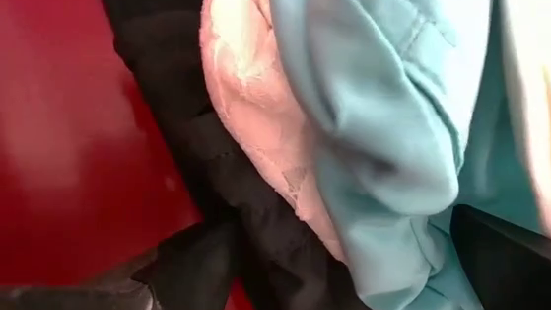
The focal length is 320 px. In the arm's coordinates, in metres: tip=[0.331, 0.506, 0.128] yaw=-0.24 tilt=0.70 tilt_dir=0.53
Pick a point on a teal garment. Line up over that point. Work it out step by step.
Teal garment: pixel (415, 252)
Where the gripper would land: (347, 222)
Offset right in the image ≈ 0.003 m
Offset up in the image ≈ -0.007 m
Image right, in the arm's axes = (cos(yaw), sin(yaw)) = (cos(-0.24), sin(-0.24)) = (0.971, -0.238)
Image up, in the arm's axes = (-sin(yaw), cos(yaw)) = (0.238, 0.971)
Move = offset right × image right + offset up × image up = 0.003 × (0.971, -0.238) + (-0.007) × (0.238, 0.971) = (0.001, -0.008) m
Target = tip + move = (0.331, 0.506) + (0.001, -0.008) = (0.332, 0.498) m
Length of the move = √(0.001² + (-0.008)²) = 0.008 m
Lined up before the move (within 0.02 m)? 0.008 < 0.02, so yes
